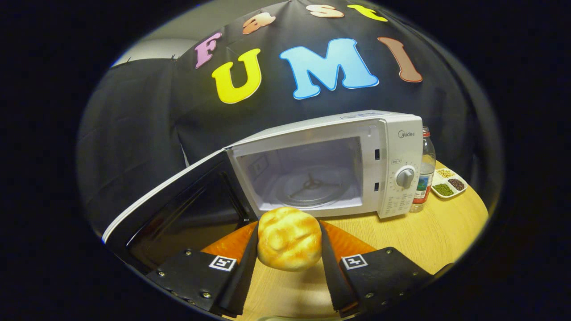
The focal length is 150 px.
[request] Tell me the distance between the white microwave at x=397, y=147 and the golden bread roll at x=288, y=238.
(A) 19.0 inches
(B) 12.5 inches
(C) 8.2 inches
(D) 28.7 inches
[reply] (C) 8.2 inches
[request] Please report the distance between the lens and the wooden table at x=401, y=236.
(A) 2.8 inches
(B) 1.7 inches
(C) 4.6 inches
(D) 7.7 inches
[reply] (D) 7.7 inches
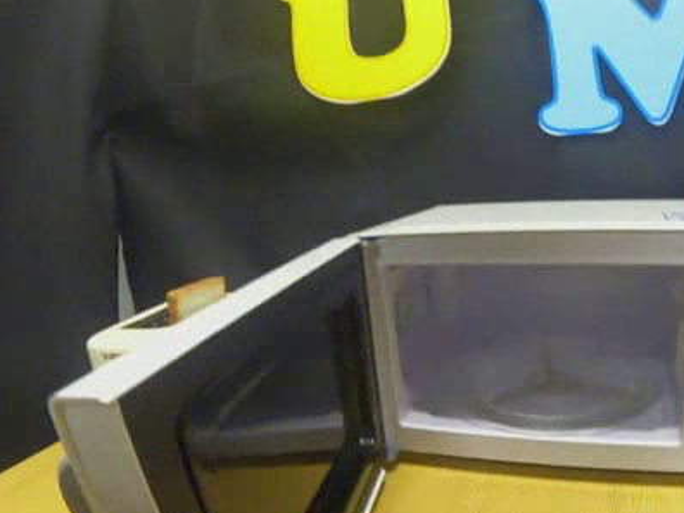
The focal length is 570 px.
[request] Tell me the distance between the surface at x=322, y=308 and the surface at x=498, y=59.
(A) 38.0 inches
(B) 22.3 inches
[reply] (B) 22.3 inches
[request] Please report the distance between the lens and the surface at x=458, y=118.
(A) 30.6 inches
(B) 53.0 inches
[reply] (A) 30.6 inches
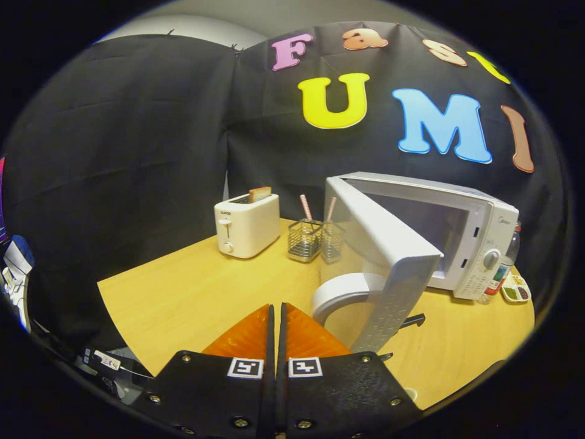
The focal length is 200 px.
[request] Tell me the distance between the white toaster at x=247, y=224 and the wooden table at x=190, y=292.
(A) 4.9 inches
(B) 9.2 inches
[reply] (B) 9.2 inches
[request] Please report the distance between the lens and the wooden table at x=190, y=292.
(A) 3.5 inches
(B) 1.7 inches
(C) 14.6 inches
(D) 7.1 inches
[reply] (C) 14.6 inches
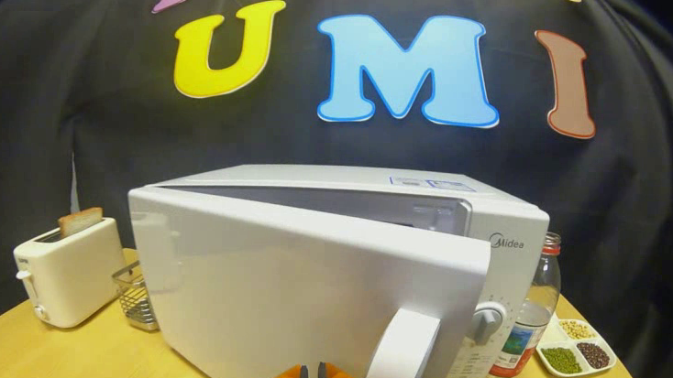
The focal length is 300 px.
[request] Tell me the distance between the surface at x=553, y=305 and the surface at x=249, y=230.
(A) 23.8 inches
(B) 11.6 inches
[reply] (B) 11.6 inches
[request] Please report the distance between the lens and the surface at x=249, y=230.
(A) 6.3 inches
(B) 3.1 inches
[reply] (A) 6.3 inches
